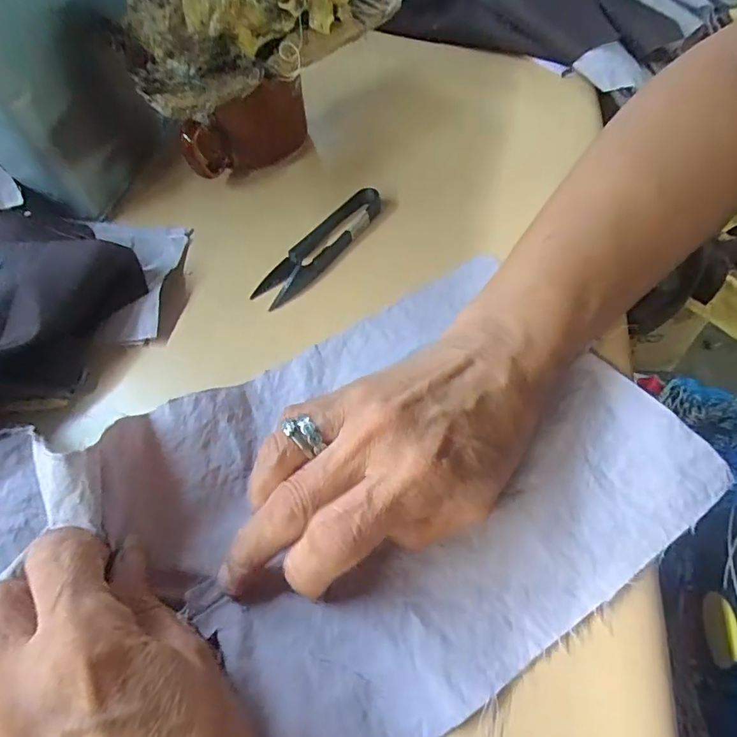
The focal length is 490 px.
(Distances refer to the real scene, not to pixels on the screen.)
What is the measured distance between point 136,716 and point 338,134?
33.8 cm

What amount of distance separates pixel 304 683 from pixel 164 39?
0.295 meters

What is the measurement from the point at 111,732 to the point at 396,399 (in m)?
0.117

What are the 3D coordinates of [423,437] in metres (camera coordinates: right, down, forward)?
(0.018, 0.023, 0.164)

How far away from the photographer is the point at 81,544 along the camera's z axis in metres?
0.149

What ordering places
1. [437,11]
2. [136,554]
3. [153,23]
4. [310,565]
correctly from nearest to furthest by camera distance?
[310,565], [136,554], [153,23], [437,11]

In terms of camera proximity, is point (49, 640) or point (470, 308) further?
point (470, 308)

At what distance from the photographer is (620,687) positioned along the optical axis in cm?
16.3

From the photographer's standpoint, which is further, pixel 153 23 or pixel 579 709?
pixel 153 23

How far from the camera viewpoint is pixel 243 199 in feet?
1.054

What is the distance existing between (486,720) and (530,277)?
16.5 centimetres

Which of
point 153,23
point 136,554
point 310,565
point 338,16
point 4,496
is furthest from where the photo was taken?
point 338,16

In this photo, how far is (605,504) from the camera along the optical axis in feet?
0.636

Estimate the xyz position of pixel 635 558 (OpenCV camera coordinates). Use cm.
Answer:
(9.8, 7.0, 18.1)

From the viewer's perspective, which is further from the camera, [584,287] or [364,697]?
[584,287]

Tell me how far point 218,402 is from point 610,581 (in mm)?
170

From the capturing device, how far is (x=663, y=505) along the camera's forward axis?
0.626ft

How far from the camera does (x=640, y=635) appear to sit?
0.554ft

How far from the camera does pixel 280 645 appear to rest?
17.2 cm

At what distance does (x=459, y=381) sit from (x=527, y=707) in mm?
109

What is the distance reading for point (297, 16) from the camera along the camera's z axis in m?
0.269

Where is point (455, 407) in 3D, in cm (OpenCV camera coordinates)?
(3.1, 1.4, 17.4)

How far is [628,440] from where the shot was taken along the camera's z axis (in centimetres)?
20.6
